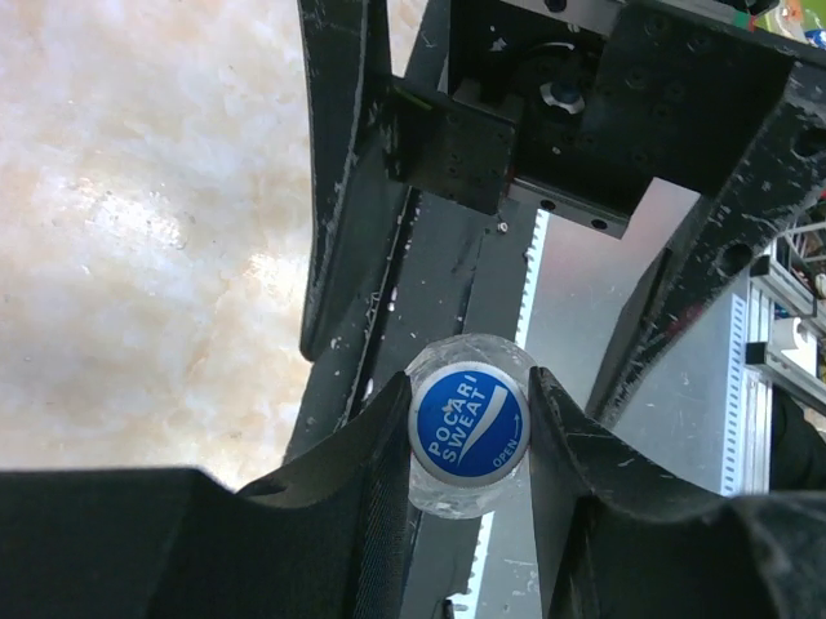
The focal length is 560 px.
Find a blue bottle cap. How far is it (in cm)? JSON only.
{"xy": [470, 412], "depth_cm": 13.0}
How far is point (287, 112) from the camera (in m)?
0.353
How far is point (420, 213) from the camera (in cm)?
41.0
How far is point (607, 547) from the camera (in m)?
0.070
